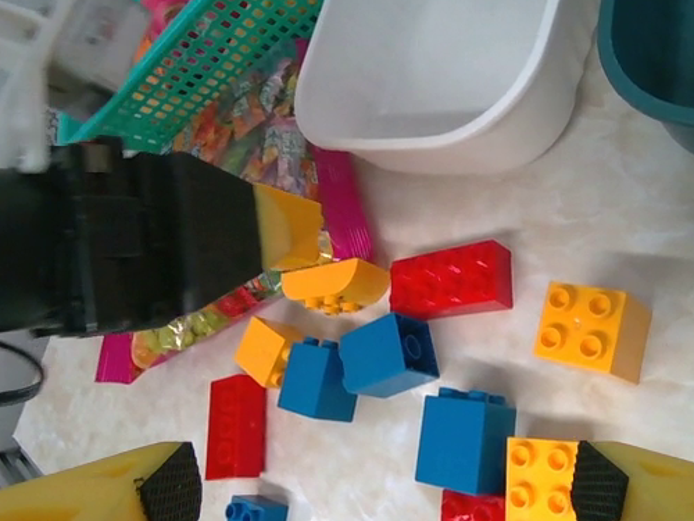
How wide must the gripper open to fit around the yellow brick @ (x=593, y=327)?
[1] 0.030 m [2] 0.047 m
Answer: 1
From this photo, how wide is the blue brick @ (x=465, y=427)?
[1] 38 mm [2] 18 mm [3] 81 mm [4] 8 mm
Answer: 1
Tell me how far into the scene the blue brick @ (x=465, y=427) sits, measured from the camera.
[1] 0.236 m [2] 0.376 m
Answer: 1
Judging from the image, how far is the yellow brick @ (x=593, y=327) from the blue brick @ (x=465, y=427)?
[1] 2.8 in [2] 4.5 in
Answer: 1
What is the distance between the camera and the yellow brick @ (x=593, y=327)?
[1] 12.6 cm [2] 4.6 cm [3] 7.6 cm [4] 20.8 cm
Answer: 4
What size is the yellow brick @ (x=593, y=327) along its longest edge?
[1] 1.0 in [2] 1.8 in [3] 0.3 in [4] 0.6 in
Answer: 2
